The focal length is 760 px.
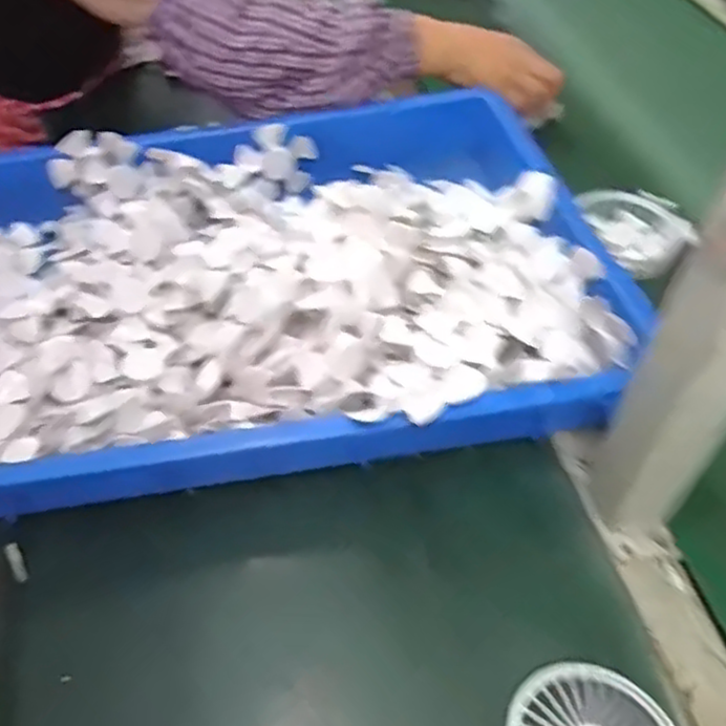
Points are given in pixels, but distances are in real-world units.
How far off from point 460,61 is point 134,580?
58.8 cm

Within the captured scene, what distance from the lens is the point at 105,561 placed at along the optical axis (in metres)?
0.52

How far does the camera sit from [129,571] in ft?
1.69

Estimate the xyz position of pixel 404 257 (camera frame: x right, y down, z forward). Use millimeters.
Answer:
(29, -78, 565)

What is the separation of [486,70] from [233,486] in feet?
1.68

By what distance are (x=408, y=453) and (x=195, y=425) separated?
0.509 ft

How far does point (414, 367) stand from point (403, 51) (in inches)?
15.52

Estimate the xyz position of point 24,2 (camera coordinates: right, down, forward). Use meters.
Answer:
(-0.413, -0.443, 0.849)

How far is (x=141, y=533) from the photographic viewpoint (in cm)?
52.6

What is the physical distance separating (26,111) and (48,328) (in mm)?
423

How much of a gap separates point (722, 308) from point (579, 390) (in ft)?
0.46

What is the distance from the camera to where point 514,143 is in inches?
29.94

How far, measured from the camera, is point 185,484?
1.729 feet

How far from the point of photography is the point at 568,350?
54.2 cm

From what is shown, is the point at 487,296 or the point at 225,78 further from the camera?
the point at 225,78

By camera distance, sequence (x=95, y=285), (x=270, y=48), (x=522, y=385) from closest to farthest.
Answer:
(x=522, y=385)
(x=95, y=285)
(x=270, y=48)

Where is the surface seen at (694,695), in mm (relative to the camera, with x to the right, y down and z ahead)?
(184, 188, 482)

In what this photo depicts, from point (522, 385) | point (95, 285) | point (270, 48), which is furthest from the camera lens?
point (270, 48)

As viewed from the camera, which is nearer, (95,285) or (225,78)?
(95,285)

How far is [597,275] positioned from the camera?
0.60 m

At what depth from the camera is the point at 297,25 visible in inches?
27.64

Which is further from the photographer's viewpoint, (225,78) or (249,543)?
(225,78)

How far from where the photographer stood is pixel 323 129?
72.2cm
